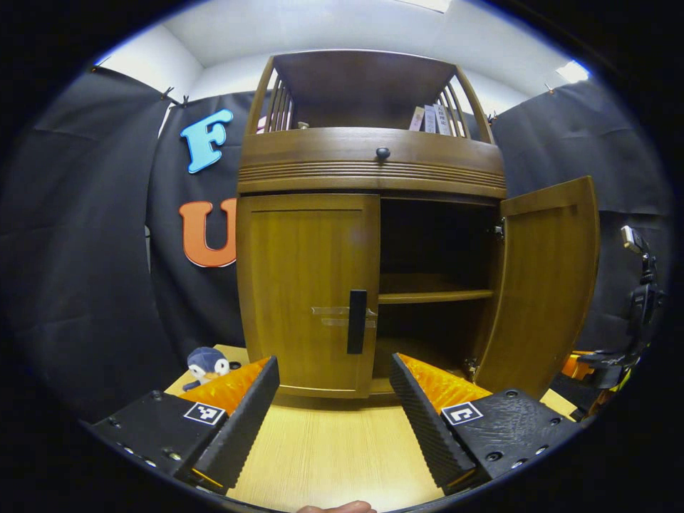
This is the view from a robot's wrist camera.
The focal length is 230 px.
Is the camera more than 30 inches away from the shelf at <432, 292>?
No.
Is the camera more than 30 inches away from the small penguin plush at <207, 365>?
No.
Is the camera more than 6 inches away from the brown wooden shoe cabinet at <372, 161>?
Yes.
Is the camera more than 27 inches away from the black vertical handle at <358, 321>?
No.
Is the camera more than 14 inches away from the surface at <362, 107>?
Yes.
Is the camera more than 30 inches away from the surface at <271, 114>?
No.
